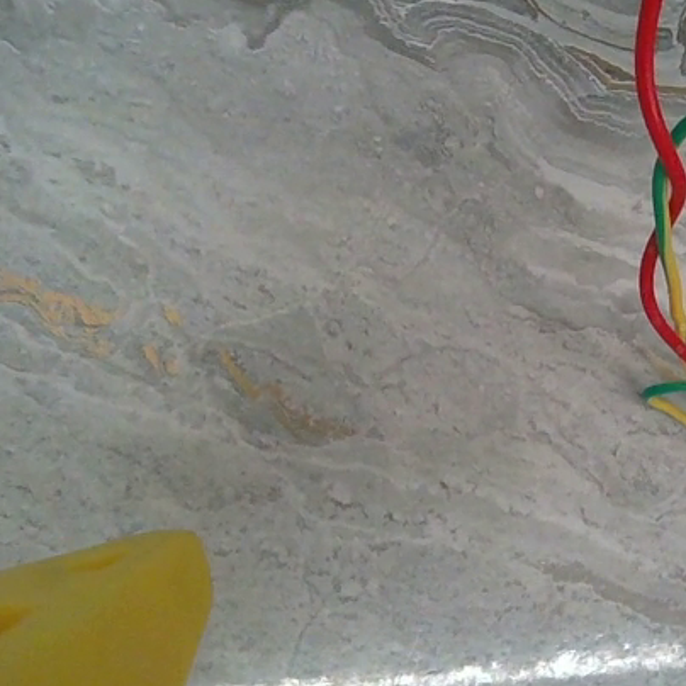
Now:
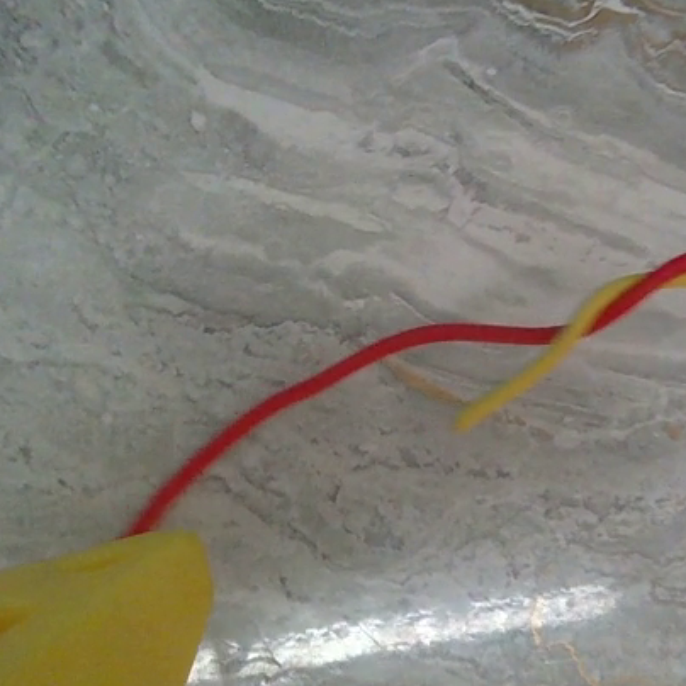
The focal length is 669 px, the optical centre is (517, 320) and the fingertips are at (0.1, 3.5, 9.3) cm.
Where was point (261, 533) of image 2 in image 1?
[569, 474]
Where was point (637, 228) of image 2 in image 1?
out of view
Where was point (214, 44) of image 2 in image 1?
[549, 144]
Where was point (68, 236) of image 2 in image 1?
[465, 266]
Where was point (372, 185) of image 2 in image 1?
[640, 236]
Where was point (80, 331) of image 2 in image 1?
[469, 328]
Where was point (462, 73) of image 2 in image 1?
out of view
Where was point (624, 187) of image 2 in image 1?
out of view
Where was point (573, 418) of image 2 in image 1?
out of view
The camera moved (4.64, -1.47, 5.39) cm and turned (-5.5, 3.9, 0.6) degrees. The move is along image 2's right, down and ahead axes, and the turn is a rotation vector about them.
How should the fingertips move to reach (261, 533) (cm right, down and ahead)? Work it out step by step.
Same point in image 1: (569, 474)
Lens distortion: small
Without the rotation = (569, 474) rotated by (5.5, -3.9, -0.6) degrees = (524, 407)
Parallax in x = 524 − 261 = 263 px
Pixels from centre = 524 − 517 = 7 px
Depth = (focal length × move right − pixels from centre × move ahead) / parallax = (669 × 4.64 − 7 × 5.39) / 263 = (3104.16 − 37.73) / 263 = 3066.43 / 263 = 11.7 cm
Right of the camera = (x − centre x) × depth / focal length = (261 − 517) × 11.7 / 669 = -4.5 cm
Down from the camera = (y − centre y) × depth / focal length = (533 − 320) × 11.7 / 669 = 3.7 cm
From the fingertips = (right, down, depth) − fingertips = (-4.5, 3.7, 11.7) − (0.1, 3.5, 9.3) = (-4.6, 0.2, 2.4) cm
Would the fingertips close on that exact spot? no
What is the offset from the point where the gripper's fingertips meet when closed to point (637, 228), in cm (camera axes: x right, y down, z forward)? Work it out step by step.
Same point in image 1: out of view, so can't triangulate
Depth ≈ 14.1 cm
Right of the camera = (x − centre x) × depth / focal length = (637 − 517) × 14.1 / 669 = 2.5 cm
Down from the camera = (y − centre y) × depth / focal length = (228 − 320) × 14.1 / 669 = -1.9 cm
From the fingertips = (right, down, depth) − fingertips = (2.5, -1.9, 14.1) − (0.1, 3.5, 9.3) = (2.4, -5.4, 4.8) cm
Would the fingertips close on that exact spot? no
